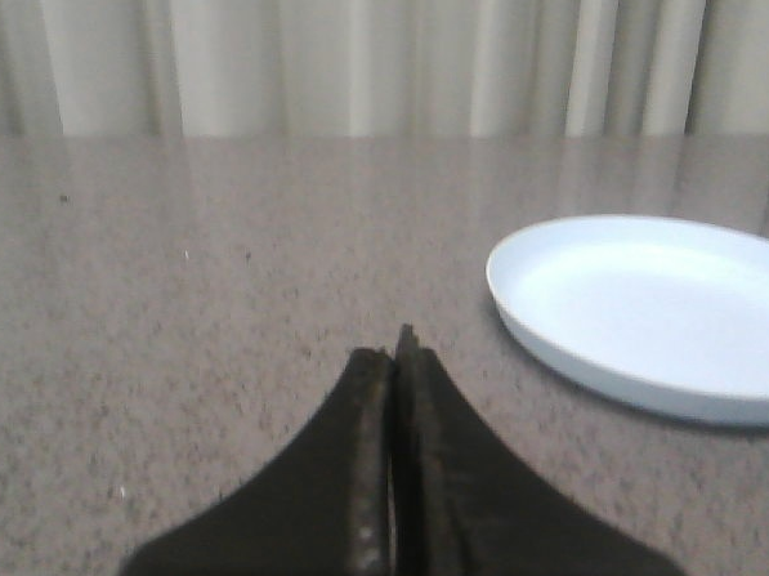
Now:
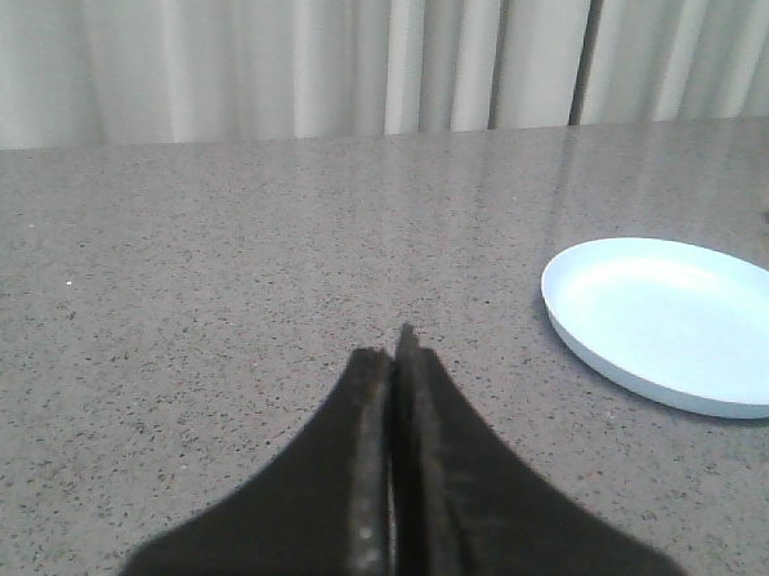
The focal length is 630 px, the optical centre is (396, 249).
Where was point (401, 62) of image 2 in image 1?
[589, 60]
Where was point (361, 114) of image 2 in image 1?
[541, 117]
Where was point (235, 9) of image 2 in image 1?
[422, 7]
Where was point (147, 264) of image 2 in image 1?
[323, 222]
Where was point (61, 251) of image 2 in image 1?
[244, 209]
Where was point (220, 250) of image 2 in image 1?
[395, 216]
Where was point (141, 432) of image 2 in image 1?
[310, 350]
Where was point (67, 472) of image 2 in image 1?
[234, 375]
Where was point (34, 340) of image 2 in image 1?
[213, 270]
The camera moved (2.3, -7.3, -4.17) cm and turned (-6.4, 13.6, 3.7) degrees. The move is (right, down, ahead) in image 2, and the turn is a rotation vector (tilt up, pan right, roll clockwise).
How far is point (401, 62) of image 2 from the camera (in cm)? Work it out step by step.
Same point in image 1: (589, 60)
Lens distortion: small
Corrected for the turn = (589, 60) rotated by (6.4, -13.6, -3.7) degrees = (424, -18)
Disparity in y = -18 - 62 = -80 px
Pixels from centre = -18 - 249 = -267 px
Depth = (focal length × move down - pixels from centre × move ahead) / disparity = (630 × (-7.3) - (-267) × (-4.17)) / (-80) = (-4599 - 1113.39) / (-80) = -5712.39 / (-80) = 71.4 cm
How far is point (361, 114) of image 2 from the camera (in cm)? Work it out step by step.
Same point in image 1: (541, 117)
Lens distortion: small
Corrected for the turn = (541, 117) rotated by (6.4, -13.6, -3.7) degrees = (380, 41)
Disparity in y = 41 - 114 = -73 px
Pixels from centre = 41 - 249 = -208 px
Depth = (focal length × move down - pixels from centre × move ahead) / disparity = (630 × (-7.3) - (-208) × (-4.17)) / (-73) = (-4599 - 867.36) / (-73) = -5466.36 / (-73) = 74.9 cm
